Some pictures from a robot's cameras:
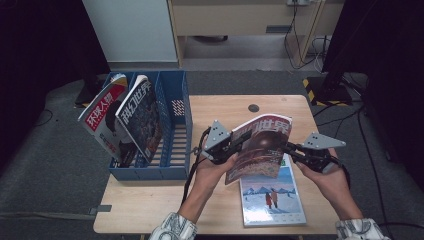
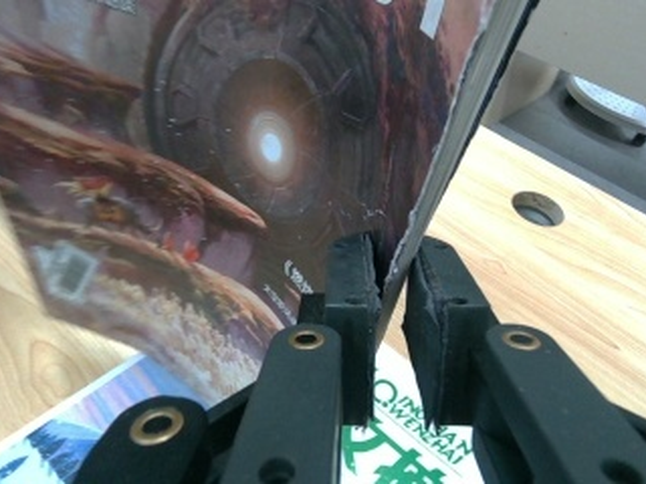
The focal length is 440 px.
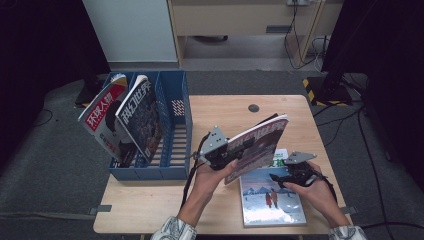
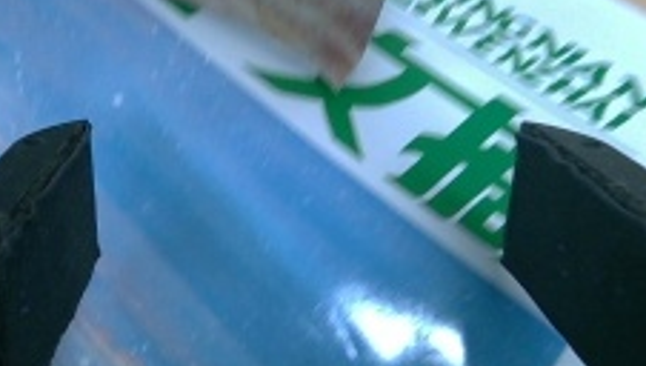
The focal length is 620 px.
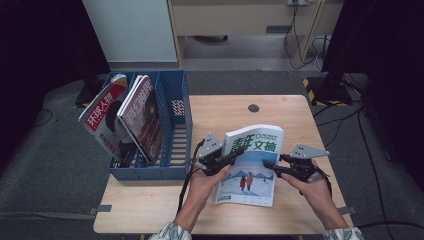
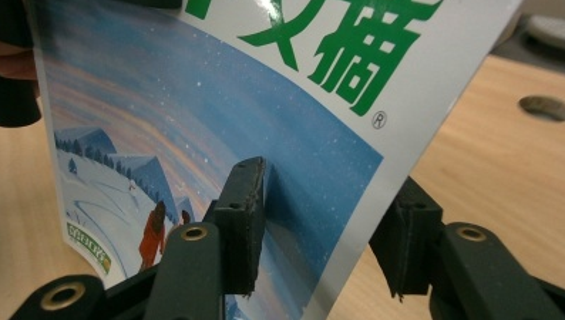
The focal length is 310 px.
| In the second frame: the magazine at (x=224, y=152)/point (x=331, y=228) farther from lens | the magazine at (x=224, y=152) |
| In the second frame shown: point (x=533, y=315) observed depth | 31.2 centimeters |
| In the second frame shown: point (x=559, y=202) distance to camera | 41.0 centimeters |
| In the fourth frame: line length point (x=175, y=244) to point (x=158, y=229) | 0.4 centimeters |
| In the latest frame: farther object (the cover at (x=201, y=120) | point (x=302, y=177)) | the cover at (x=201, y=120) |
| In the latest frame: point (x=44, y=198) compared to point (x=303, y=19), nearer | point (x=303, y=19) |
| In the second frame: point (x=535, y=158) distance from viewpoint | 46.1 centimeters |
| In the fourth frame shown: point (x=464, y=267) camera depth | 11.7 centimeters |
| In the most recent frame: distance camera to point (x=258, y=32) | 11.0 centimeters |
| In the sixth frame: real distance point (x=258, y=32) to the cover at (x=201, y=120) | 4.7 centimeters |
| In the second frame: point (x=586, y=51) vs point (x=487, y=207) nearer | point (x=487, y=207) |
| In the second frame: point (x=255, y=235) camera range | 15.7 centimeters |
